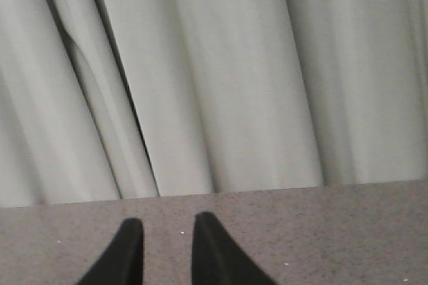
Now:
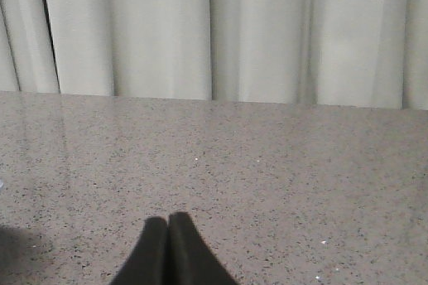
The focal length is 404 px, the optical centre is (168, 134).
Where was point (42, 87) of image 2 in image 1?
[142, 192]
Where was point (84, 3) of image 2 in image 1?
[172, 108]
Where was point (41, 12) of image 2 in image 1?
[132, 122]
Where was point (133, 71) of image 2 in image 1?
[230, 164]
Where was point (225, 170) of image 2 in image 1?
out of view
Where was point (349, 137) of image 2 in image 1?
out of view
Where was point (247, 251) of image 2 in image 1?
out of view
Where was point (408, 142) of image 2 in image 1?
out of view
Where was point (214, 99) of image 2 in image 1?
[327, 185]
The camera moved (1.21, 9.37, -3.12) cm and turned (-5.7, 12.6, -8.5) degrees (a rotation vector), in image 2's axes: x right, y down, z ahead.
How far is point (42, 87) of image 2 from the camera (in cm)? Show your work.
In image 1: (142, 192)
Lens distortion: small
With the camera's turn undone = (142, 192) rotated by (5.7, -12.6, 8.5) degrees = (45, 142)
Disparity in y = 142 − 87 = 55 px
Pixels from centre = 142 − 134 = 8 px
Depth = (focal length × move down − pixels from centre × move ahead) ÷ disparity = (404 × 9.37 − 8 × (-3.12)) ÷ 55 = (3785.48 − (-24.96)) ÷ 55 = 3810.44 ÷ 55 = 69.3 cm
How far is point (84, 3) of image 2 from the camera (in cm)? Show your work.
In image 1: (172, 108)
Lens distortion: small
With the camera's turn undone = (172, 108) rotated by (5.7, -12.6, 8.5) degrees = (89, 60)
Disparity in y = 60 − 3 = 57 px
Pixels from centre = 60 − 134 = -74 px
Depth = (focal length × move down − pixels from centre × move ahead) ÷ disparity = (404 × 9.37 − (-74) × (-3.12)) ÷ 57 = (3785.48 − 230.88) ÷ 57 = 3554.6 ÷ 57 = 62.4 cm
